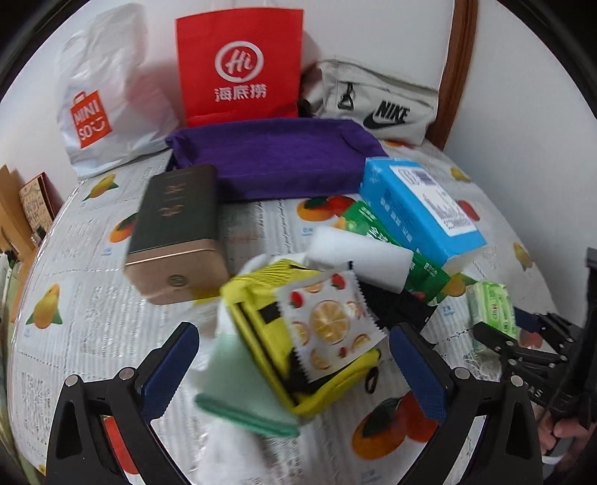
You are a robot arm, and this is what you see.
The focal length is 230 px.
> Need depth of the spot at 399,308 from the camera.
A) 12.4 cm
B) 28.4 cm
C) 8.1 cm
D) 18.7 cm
D
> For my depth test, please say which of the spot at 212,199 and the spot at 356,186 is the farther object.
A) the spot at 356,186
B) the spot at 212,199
A
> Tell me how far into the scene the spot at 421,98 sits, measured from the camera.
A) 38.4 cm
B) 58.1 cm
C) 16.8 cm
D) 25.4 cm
A
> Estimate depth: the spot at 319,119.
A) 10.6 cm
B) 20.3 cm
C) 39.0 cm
C
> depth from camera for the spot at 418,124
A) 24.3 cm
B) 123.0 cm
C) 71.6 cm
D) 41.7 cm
D
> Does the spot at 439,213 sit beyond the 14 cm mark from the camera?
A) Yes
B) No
A
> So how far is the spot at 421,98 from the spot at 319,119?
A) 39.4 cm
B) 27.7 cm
B
